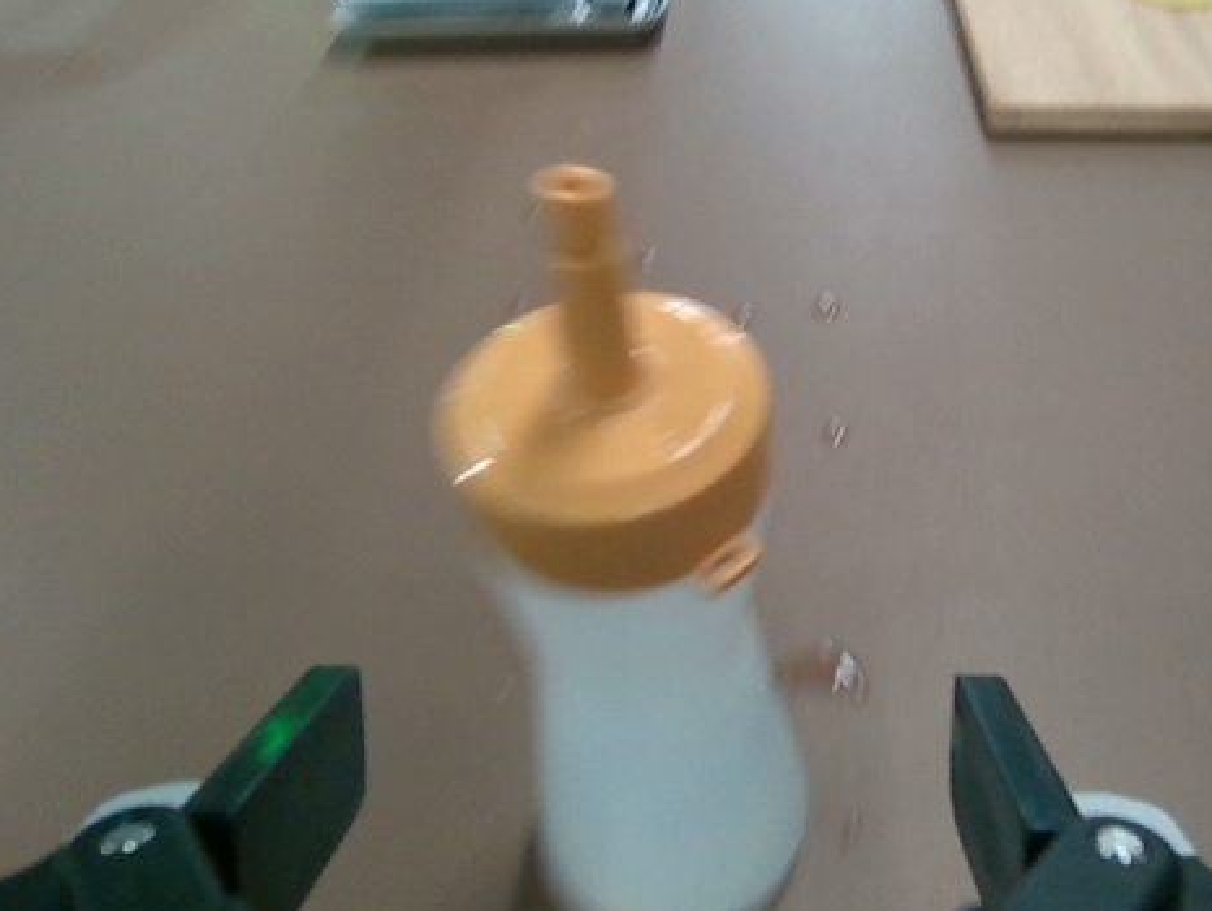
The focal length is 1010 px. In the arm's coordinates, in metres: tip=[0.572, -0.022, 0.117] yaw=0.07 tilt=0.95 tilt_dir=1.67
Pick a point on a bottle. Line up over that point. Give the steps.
Bottle: at (651, 743)
Where the gripper would land: (700, 874)
Offset right in the image ≈ -0.005 m
Offset up in the image ≈ 0.007 m
Image right, in the arm's axes = (cos(yaw), sin(yaw)) = (cos(0.07), sin(0.07)) = (0.998, 0.070)
Image up, in the arm's axes = (-sin(yaw), cos(yaw)) = (-0.070, 0.998)
Move = offset right * image right + offset up * image up = -0.005 * (0.998, 0.070) + 0.007 * (-0.070, 0.998) = (-0.005, 0.007) m
Target = tip + move = (0.572, -0.022) + (-0.005, 0.007) = (0.567, -0.015) m
Distance to move = sqrt((-0.005)^2 + 0.007^2) = 0.009 m
Lined up to begin with (within 0.02 m)? 0.009 < 0.02, so yes
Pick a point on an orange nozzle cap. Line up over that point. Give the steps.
Orange nozzle cap: at (602, 430)
Where the gripper would land: (700, 874)
Offset right in the image ≈ -0.006 m
Offset up in the image ≈ 0.024 m
Image right, in the arm's axes = (cos(yaw), sin(yaw)) = (cos(0.07), sin(0.07)) = (0.998, 0.070)
Image up, in the arm's axes = (-sin(yaw), cos(yaw)) = (-0.070, 0.998)
Move = offset right * image right + offset up * image up = -0.006 * (0.998, 0.070) + 0.024 * (-0.070, 0.998) = (-0.008, 0.024) m
Target = tip + move = (0.572, -0.022) + (-0.008, 0.024) = (0.564, 0.002) m
Distance to move = sqrt((-0.008)^2 + 0.024^2) = 0.025 m
Lined up to begin with (within 0.02 m)? 0.025 >= 0.02, so no
